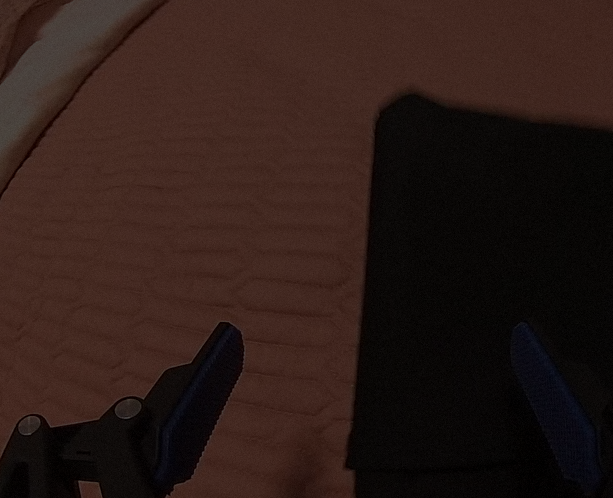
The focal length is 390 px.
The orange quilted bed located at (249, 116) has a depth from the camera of thirty-five centimetres.
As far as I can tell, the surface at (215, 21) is fifty-two centimetres from the camera.
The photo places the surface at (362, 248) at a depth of twenty-four centimetres.
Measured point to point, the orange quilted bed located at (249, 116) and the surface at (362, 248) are eighteen centimetres apart.
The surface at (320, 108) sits thirty-three centimetres from the camera.
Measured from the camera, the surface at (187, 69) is forty-four centimetres away.
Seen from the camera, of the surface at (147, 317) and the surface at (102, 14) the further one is the surface at (102, 14).
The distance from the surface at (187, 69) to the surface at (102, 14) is forty centimetres.
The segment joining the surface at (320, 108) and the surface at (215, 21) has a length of thirty-three centimetres.
